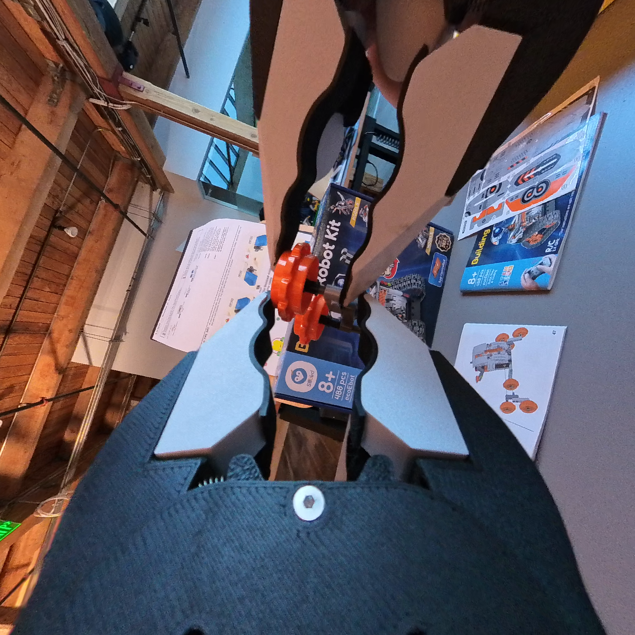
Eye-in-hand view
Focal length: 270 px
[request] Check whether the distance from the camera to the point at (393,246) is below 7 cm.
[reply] No
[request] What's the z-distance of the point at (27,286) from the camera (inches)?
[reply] It's 114.1 in away.
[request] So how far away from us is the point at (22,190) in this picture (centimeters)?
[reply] It's 236.9 cm away.
